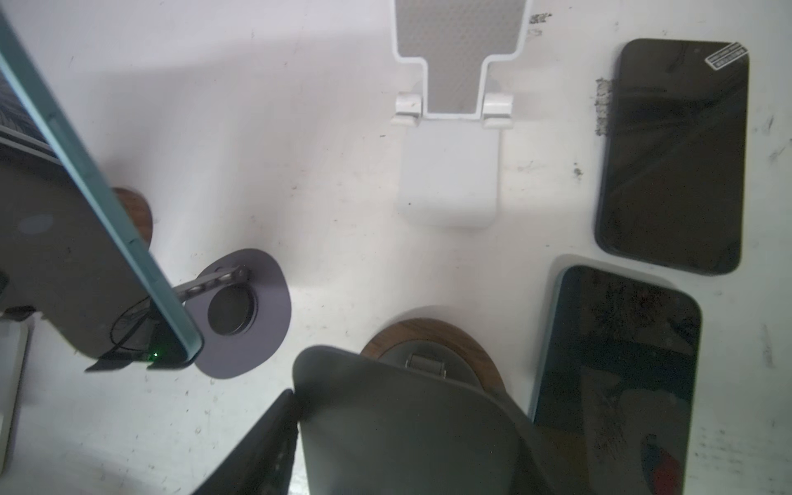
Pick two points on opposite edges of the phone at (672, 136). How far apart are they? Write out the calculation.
Actual span: about 14.8 cm
Edge pixels: (667, 265), (677, 40)
Span in pixels = sqrt((677 - 667)^2 + (265 - 40)^2) = 225 px
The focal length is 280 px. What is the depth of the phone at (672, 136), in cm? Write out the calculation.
Depth = focal length * actual span / span in pixels = 280 * 14.8 / 225 = 18.4 cm
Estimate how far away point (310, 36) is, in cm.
25.9
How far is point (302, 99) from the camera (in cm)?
24.2
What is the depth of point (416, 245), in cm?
19.4
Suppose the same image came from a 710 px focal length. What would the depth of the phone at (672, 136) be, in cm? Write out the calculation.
Depth = focal length * actual span / span in pixels = 710 * 14.8 / 225 = 46.7 cm
